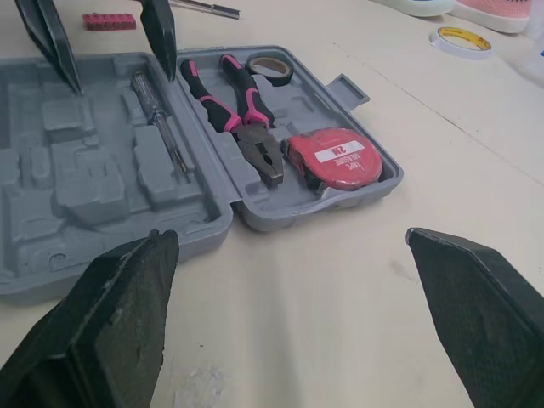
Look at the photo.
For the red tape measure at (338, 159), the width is 6.7 centimetres.
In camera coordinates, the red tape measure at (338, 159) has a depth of 23.5 centimetres.
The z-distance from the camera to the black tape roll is 32.7 centimetres.
